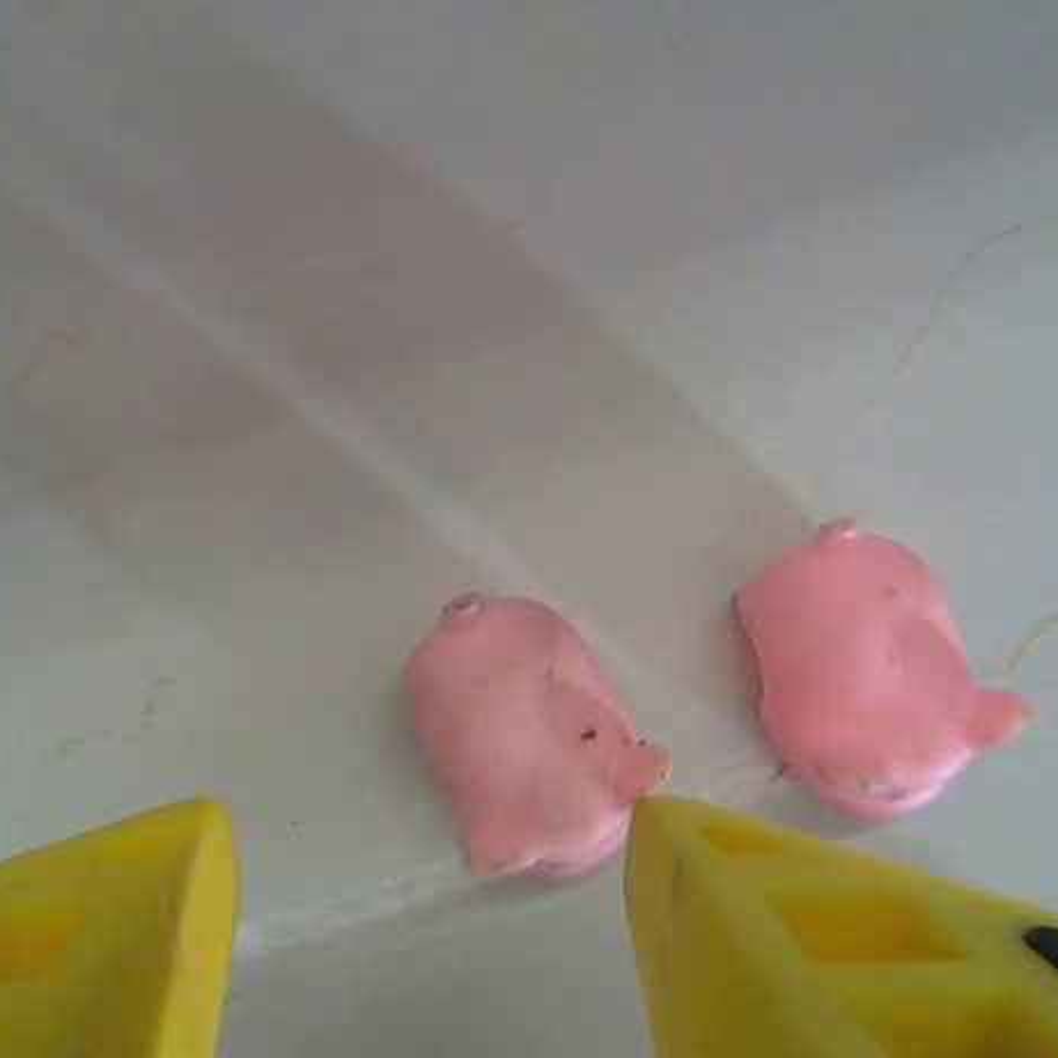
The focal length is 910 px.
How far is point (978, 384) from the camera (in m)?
0.157
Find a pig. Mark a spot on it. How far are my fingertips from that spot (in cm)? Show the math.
Where the fingertips would meet: at (431, 844), depth ≈ 9.4 cm
Pig: at (540, 763), depth ≈ 12.8 cm
Forward = object depth − fingertip depth = 12.8 − 9.4 = 3.4 cm
Right of the fingertips ≈ 1.6 cm
Down from the fingertips ≈ 0.1 cm
Distance = √(forward² + right² + down²) = √(3.4² + 1.6² + 0.1²) = 3.8 cm
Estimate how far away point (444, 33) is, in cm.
15.0
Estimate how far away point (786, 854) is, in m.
0.076
